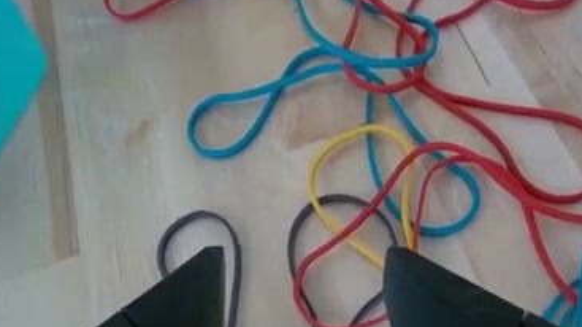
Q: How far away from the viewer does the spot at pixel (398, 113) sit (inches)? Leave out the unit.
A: 7.5
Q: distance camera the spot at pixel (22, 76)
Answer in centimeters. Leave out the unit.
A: 21.7
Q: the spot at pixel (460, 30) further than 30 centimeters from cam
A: no
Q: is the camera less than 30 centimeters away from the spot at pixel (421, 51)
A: yes
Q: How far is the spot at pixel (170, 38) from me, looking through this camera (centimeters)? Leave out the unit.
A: 22.7
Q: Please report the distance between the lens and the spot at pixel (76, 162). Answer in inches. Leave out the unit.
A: 8.1
